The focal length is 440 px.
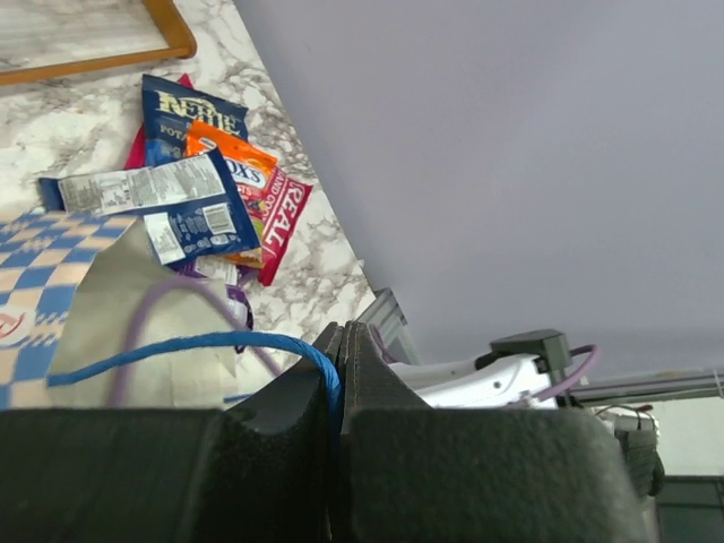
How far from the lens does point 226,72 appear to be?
28.20 inches

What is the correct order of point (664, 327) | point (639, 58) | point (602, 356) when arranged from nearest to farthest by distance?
point (639, 58), point (664, 327), point (602, 356)

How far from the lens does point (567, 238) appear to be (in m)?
0.734

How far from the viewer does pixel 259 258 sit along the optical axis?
0.593 meters

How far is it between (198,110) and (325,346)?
1.869 ft

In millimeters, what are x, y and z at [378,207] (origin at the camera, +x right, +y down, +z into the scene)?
(24, -136, 865)

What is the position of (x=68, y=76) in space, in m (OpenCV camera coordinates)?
(-0.343, -0.232, 0.505)

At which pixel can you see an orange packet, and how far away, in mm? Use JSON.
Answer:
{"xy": [232, 167], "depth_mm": 568}

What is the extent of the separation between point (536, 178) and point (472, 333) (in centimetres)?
33.2

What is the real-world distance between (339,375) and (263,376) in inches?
21.74

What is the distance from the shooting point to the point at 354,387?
0.088 m

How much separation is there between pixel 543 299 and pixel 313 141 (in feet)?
1.718

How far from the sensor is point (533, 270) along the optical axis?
0.784m

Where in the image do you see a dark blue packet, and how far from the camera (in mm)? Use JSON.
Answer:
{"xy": [187, 113], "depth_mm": 572}

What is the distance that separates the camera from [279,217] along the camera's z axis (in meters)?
0.651

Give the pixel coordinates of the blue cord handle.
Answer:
(195,341)

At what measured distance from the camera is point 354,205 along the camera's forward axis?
0.885 metres

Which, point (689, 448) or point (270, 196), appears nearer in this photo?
point (270, 196)

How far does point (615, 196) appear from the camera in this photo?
67.4cm

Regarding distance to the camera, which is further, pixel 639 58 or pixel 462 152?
pixel 462 152
